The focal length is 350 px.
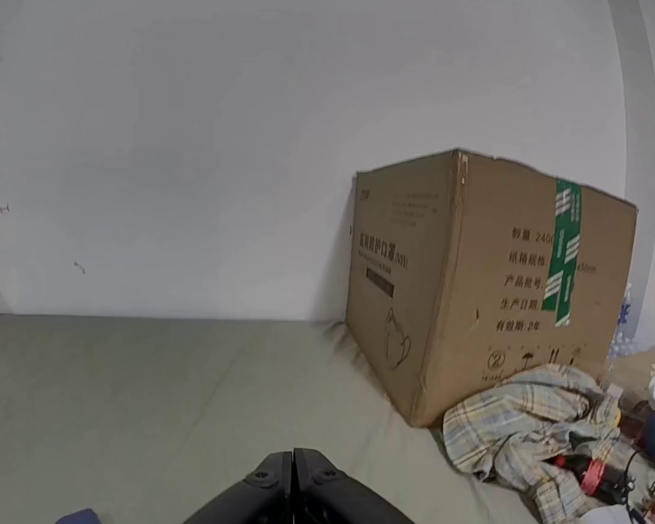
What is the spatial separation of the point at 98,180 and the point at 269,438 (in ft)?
3.171

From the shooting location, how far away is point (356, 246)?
3.582 ft

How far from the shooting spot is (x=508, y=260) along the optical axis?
1.800 feet

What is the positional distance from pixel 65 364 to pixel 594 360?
1281 millimetres

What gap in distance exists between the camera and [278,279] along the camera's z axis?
1.120 meters

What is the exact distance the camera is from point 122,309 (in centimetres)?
102.9

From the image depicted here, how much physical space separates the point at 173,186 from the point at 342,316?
70.7 centimetres

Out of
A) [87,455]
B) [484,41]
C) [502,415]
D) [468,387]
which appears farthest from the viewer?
[484,41]

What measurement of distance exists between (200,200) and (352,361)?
66.9 centimetres

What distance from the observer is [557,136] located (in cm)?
122.1

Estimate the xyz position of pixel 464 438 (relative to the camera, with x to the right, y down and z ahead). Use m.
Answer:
(0.235, 0.286, 0.496)

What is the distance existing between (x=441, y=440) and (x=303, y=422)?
25.4 cm

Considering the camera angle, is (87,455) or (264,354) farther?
(264,354)

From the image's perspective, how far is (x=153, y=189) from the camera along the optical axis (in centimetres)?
99.3

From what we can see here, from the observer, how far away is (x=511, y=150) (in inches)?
46.95

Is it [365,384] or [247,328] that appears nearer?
[365,384]

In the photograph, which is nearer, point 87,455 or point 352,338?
point 87,455

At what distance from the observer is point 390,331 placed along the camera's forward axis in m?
0.757

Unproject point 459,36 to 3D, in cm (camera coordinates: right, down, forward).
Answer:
(50.4, -85.1, 107.5)

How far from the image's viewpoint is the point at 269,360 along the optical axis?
0.816m

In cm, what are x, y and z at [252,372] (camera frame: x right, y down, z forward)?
(-17.0, 25.0, 74.1)

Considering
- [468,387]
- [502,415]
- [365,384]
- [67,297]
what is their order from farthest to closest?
[67,297] → [365,384] → [468,387] → [502,415]

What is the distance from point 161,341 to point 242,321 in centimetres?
29.0
